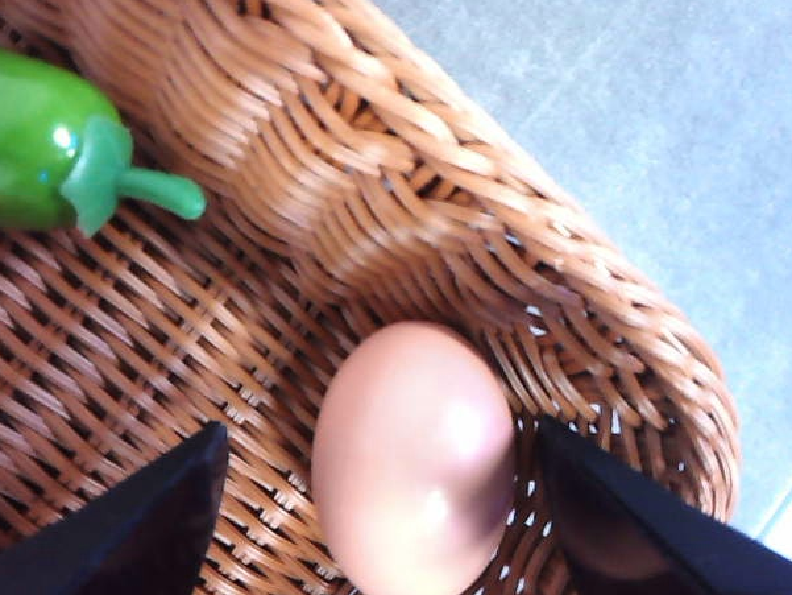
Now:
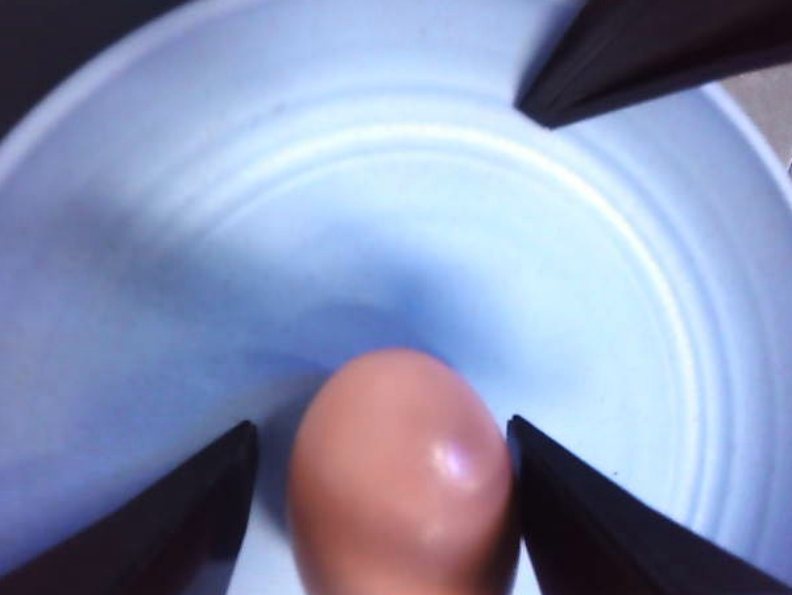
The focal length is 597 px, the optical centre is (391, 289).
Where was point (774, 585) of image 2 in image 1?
on the gripper
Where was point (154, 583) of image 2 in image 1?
on the gripper
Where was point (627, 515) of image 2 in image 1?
on the gripper
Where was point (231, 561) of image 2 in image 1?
on the gripper
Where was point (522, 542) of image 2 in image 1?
on the gripper
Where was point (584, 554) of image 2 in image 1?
on the gripper
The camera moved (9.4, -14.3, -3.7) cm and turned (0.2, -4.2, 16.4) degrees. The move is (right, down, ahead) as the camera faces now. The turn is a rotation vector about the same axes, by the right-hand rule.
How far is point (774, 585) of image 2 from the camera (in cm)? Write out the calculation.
Same point in image 1: it moves with the camera, so can't triangulate
Estimated depth ≈ 6.9 cm
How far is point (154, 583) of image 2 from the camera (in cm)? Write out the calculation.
Same point in image 1: it moves with the camera, so can't triangulate
Estimated depth ≈ 7.9 cm
